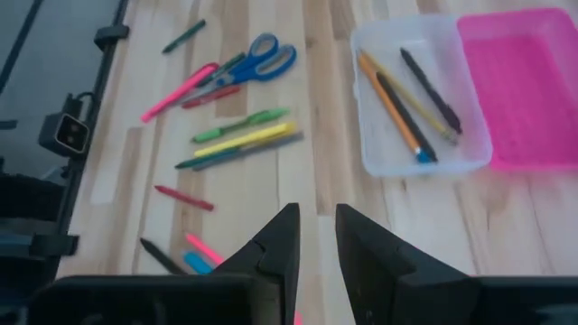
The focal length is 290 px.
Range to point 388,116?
0.373 metres.

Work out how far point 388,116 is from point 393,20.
0.148 metres.

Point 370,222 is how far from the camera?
0.088 metres.

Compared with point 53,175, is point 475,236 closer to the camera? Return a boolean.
True

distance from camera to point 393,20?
0.409 metres.

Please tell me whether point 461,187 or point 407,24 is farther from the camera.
Point 407,24.

